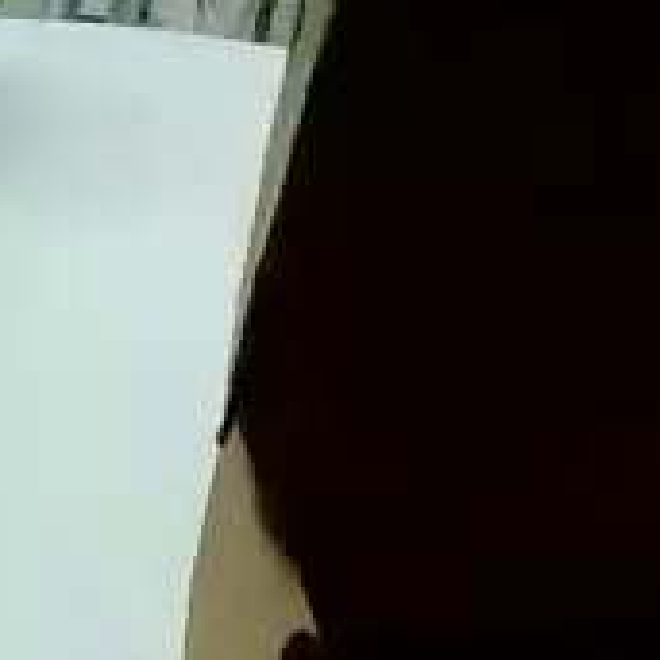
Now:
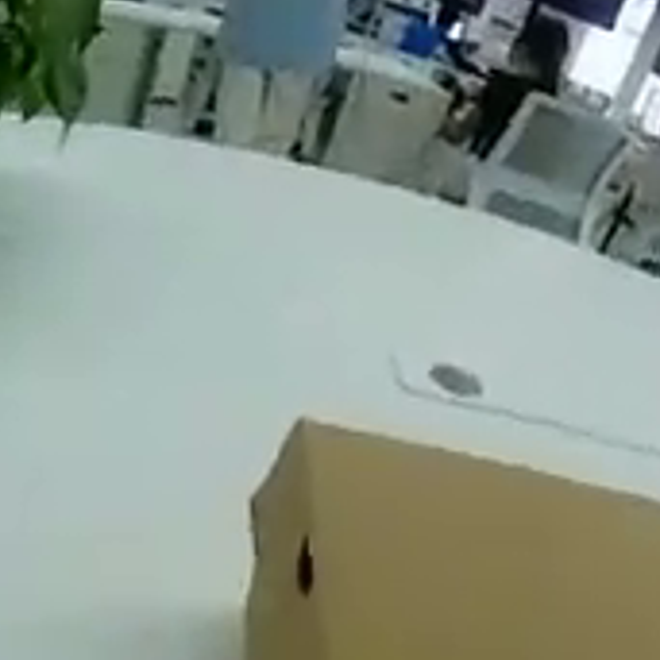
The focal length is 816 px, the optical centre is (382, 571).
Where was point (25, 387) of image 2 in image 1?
[32, 231]
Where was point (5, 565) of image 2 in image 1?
[42, 372]
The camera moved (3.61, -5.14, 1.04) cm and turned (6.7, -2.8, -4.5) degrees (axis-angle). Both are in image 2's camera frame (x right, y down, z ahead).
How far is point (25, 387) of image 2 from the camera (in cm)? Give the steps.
In image 1: (32, 231)
Lens distortion: too large to triangulate
Depth by eye: about 39.9 cm
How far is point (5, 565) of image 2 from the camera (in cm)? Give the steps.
In image 1: (42, 372)
Lens distortion: too large to triangulate
Depth by eye: about 30.5 cm
